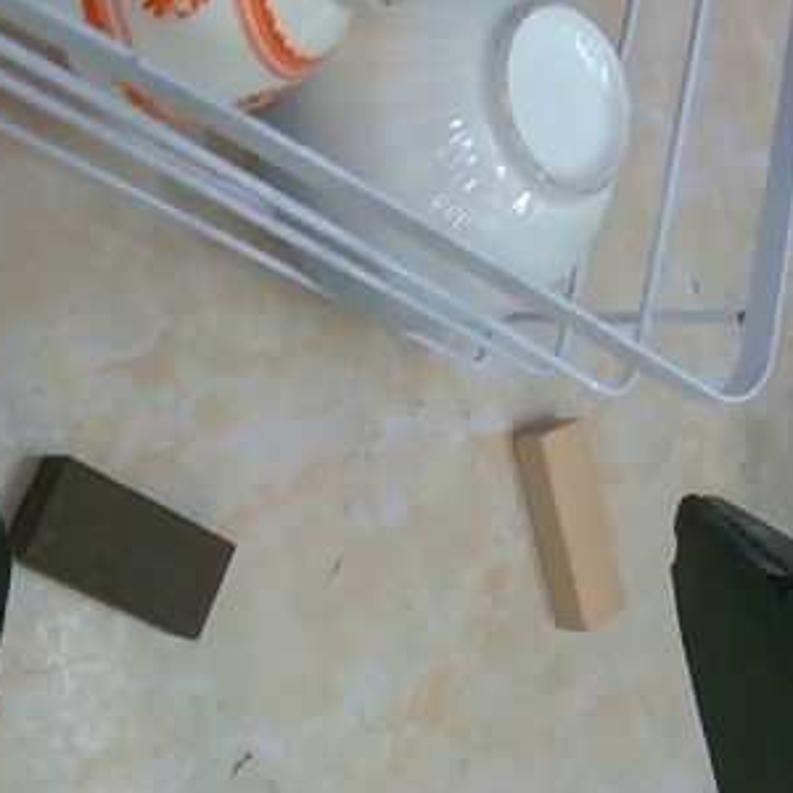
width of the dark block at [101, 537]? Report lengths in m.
0.029 m

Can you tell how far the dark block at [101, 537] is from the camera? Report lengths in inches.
12.0 in

